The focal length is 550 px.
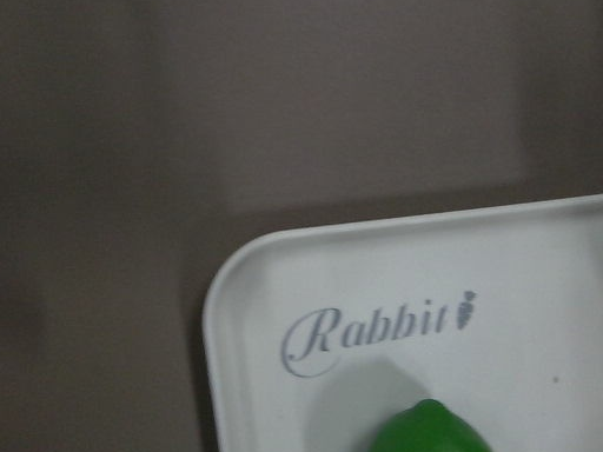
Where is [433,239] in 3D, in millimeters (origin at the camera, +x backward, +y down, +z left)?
(-220, 5, -53)

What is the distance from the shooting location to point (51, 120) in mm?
180

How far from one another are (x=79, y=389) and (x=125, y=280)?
0.041 metres

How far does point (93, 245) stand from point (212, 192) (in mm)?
44

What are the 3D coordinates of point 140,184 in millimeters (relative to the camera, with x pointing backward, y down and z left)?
(-190, -15, 56)

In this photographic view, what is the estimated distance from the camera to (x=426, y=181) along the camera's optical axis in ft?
0.712

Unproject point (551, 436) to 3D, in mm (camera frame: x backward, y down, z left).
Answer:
(-248, 94, -112)

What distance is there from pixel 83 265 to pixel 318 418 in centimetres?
10.6

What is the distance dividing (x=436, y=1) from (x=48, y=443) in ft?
0.705

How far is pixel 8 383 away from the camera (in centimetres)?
18.8

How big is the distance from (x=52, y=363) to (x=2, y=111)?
8.6 centimetres

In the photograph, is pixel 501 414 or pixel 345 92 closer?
pixel 345 92

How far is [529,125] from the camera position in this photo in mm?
226

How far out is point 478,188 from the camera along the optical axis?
22.3cm

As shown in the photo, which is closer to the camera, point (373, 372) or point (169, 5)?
point (169, 5)

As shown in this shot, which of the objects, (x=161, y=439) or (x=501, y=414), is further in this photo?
(x=501, y=414)

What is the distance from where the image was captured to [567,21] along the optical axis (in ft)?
0.734

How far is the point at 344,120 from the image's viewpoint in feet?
0.675

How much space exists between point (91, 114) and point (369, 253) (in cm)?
11.2

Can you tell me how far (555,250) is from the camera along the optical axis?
23.5cm

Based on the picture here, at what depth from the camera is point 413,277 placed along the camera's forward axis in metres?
0.220
